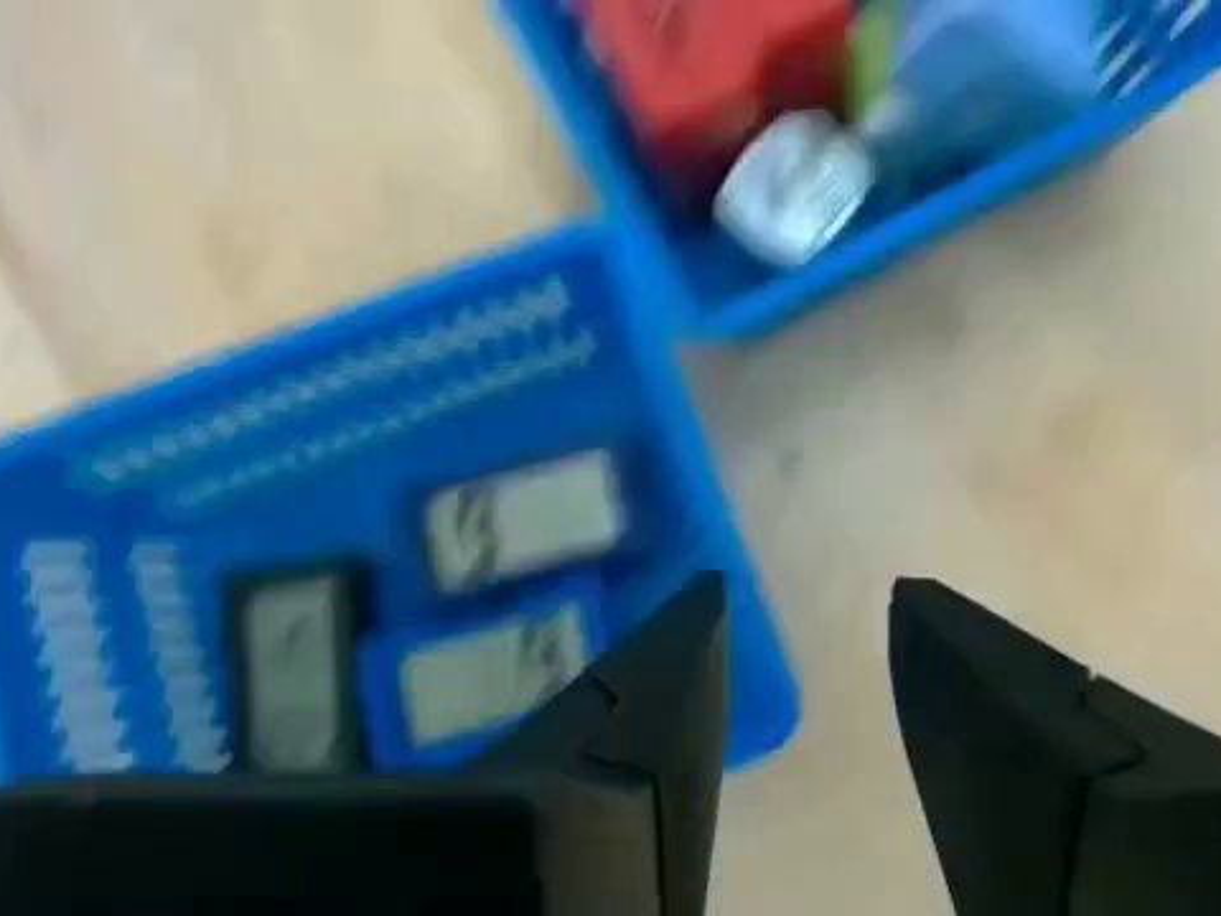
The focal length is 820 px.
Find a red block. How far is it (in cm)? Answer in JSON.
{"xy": [713, 62], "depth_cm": 18.2}
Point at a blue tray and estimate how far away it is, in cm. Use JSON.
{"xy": [250, 466], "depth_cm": 21.0}
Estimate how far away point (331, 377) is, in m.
0.188
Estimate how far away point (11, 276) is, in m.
0.255
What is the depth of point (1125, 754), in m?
0.059
